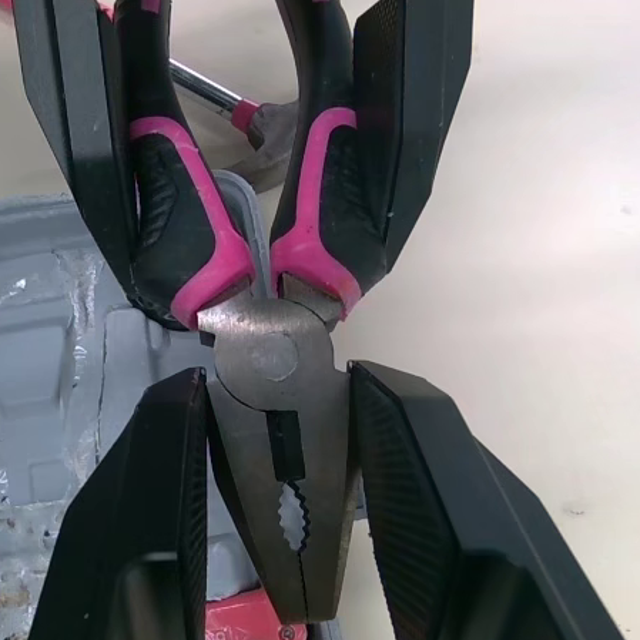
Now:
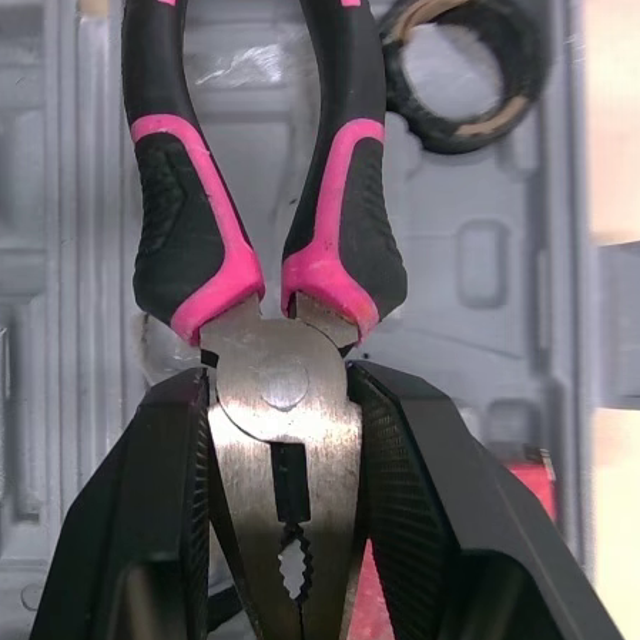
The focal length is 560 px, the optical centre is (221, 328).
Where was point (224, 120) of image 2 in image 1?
[5, 332]
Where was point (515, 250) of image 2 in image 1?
hidden
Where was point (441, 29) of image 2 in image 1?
hidden
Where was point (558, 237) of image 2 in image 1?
hidden
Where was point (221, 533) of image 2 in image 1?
on the gripper
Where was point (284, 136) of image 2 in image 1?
[51, 338]
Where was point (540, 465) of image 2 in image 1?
hidden
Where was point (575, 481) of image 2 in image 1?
hidden
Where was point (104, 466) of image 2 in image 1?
on the gripper
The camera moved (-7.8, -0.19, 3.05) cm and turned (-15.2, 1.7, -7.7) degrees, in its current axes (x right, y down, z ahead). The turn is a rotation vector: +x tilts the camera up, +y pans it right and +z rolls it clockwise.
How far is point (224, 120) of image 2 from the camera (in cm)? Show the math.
Same point in image 1: (5, 332)
Lens distortion: small
Corrected for the turn = (5, 332) rotated by (15.2, -1.7, 7.7) degrees = (-12, 147)
Shift in x = -12 − 224 = -236 px
Pixels from centre = -12 − 221 = -233 px
Depth = (focal length × move right − pixels from centre × move ahead) ÷ shift = (560 × (-7.8) − (-233) × 3.05) ÷ (-236) = (-4368 − (-710.65)) ÷ (-236) = -3657.35 ÷ (-236) = 15.5 cm
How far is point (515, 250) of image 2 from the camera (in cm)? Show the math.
Same point in image 1: hidden, so can't triangulate
Depth ≈ 14.9 cm
